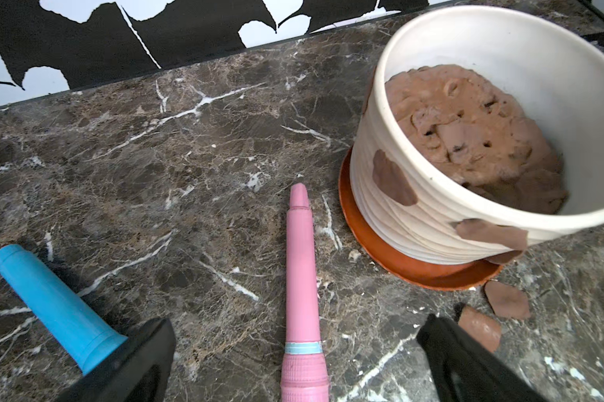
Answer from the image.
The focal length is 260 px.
[request] Give me the in-plane correction for aiming the gripper at the pink toy microphone.
A: 0.5 cm to the right; 16.3 cm down
B: 0.5 cm to the right; 16.3 cm up
[reply] A: 0.5 cm to the right; 16.3 cm down
[request] How far apart are the jaw tips and the blue plastic stick at pixel (76, 326)?
A: 28.7 cm
B: 216.8 cm
C: 110.5 cm
D: 56.3 cm
[reply] A: 28.7 cm
[request] Still short of the pink toy microphone after the jaws advance 4 cm straight ahead?
A: Yes
B: No
[reply] A: Yes
